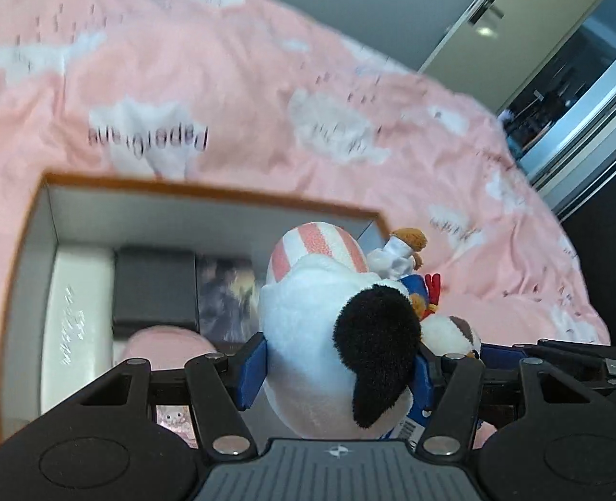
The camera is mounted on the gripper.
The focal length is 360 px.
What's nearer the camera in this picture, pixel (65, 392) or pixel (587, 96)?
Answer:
pixel (65, 392)
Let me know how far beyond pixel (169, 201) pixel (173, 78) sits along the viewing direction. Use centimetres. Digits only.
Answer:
12.7
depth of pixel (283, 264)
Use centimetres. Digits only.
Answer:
15.9
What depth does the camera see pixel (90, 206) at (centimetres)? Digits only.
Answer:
24.4
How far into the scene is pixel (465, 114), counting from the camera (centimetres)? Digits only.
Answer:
105.2
